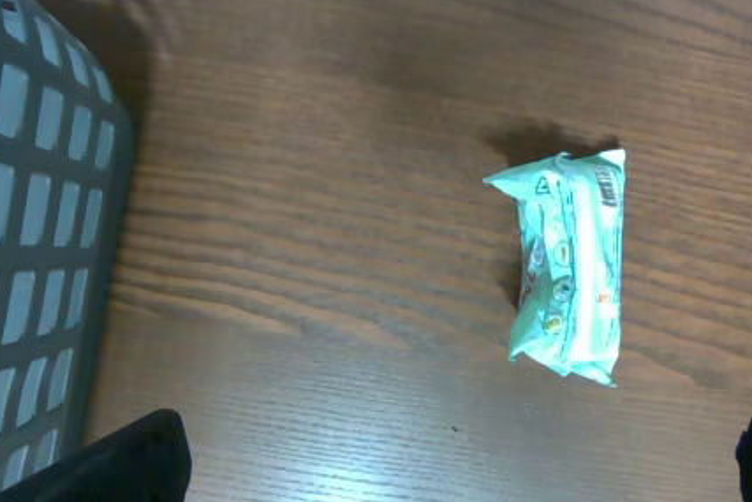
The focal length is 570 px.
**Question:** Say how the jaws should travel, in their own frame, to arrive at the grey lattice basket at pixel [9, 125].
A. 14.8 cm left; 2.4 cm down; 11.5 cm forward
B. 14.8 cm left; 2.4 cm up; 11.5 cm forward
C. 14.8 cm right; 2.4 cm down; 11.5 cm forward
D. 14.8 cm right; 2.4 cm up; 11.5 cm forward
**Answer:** B. 14.8 cm left; 2.4 cm up; 11.5 cm forward

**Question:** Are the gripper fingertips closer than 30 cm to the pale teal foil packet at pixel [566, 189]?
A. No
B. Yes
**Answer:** B. Yes

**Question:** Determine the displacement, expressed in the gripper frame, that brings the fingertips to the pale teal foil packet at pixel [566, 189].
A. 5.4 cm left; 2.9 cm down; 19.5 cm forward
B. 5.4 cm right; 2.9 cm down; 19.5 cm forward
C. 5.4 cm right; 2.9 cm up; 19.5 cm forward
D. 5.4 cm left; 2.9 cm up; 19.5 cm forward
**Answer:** B. 5.4 cm right; 2.9 cm down; 19.5 cm forward

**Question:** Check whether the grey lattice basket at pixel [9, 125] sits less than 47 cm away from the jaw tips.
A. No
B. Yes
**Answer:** B. Yes

